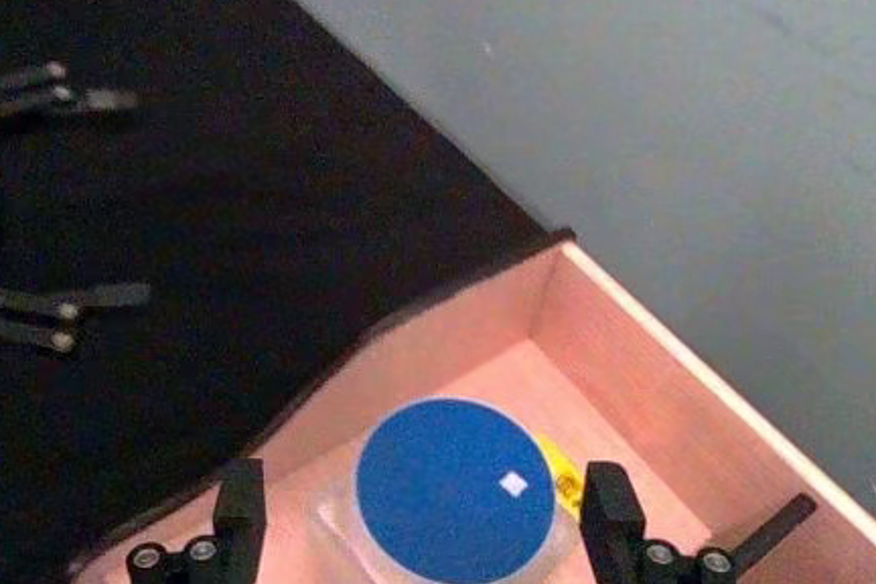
The round blue lid measures 5.0 centimeters across.
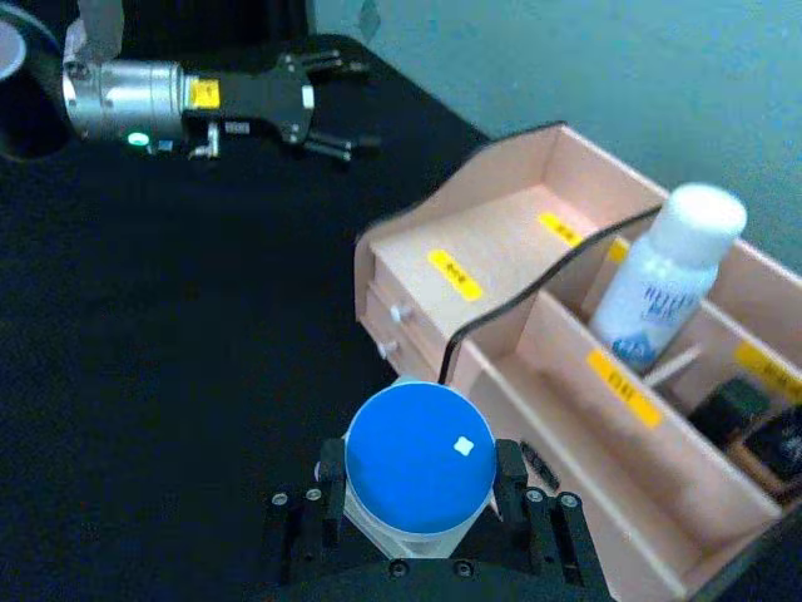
The white bottle measures 4.1 centimeters across.
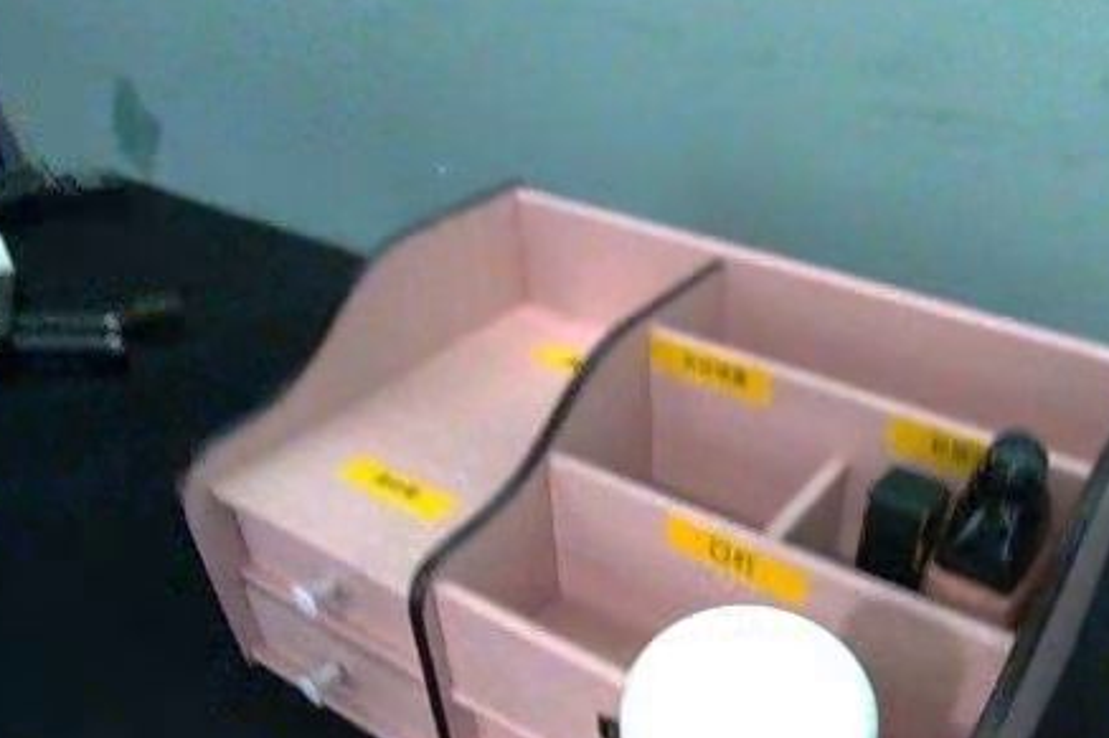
The dark bottle at (1001, 518) measures 2.4 centimeters across.
